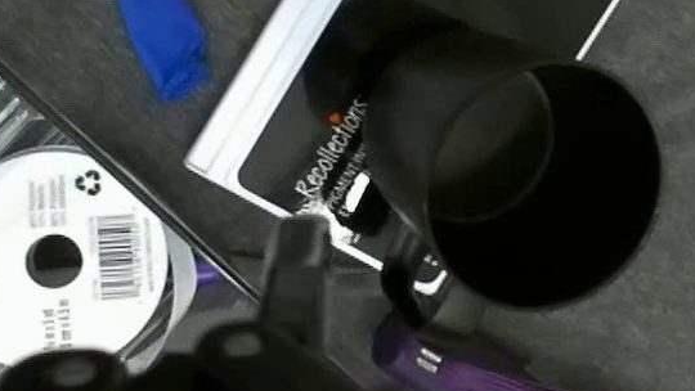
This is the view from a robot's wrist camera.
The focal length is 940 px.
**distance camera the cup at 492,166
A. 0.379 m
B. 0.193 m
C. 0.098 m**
A

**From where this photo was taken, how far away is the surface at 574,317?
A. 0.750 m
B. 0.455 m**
B

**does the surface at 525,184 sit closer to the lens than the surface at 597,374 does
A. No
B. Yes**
B

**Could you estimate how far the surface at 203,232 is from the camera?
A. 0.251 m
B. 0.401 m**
B

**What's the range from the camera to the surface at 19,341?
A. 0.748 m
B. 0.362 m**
B

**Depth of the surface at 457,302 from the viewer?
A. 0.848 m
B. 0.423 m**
B

